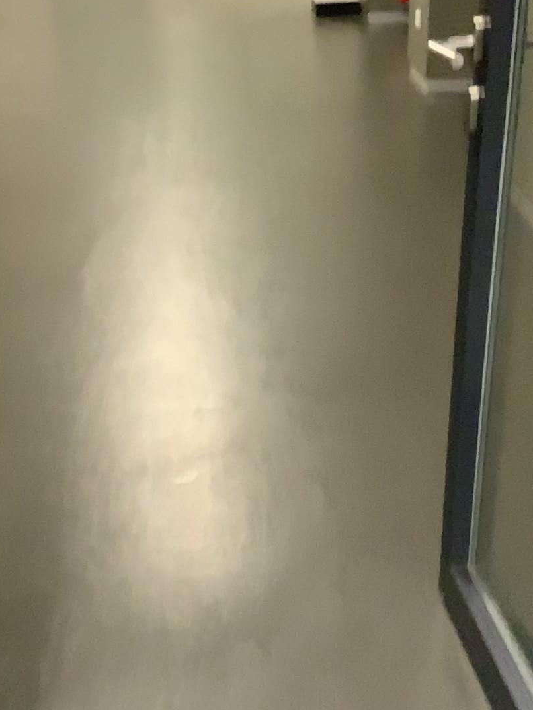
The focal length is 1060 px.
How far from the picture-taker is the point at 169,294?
3.39 metres

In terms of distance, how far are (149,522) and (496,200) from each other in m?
1.08

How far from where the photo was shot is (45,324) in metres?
3.22

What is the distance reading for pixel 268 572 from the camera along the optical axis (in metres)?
2.14

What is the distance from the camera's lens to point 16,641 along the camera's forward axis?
1985 mm

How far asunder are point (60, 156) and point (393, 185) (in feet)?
5.01

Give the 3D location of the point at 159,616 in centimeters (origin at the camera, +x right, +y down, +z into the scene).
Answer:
(-21, 50, 203)

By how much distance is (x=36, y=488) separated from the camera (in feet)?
8.04

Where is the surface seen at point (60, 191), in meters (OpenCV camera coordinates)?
(-0.84, -0.67, 4.35)

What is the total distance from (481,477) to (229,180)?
276 centimetres

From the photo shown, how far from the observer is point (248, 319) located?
3217 millimetres

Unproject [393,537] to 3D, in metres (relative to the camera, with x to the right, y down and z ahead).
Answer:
(0.27, 0.38, 2.23)

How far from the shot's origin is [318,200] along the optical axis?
13.6ft

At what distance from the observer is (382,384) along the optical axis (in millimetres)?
2823

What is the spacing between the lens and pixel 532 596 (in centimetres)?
204
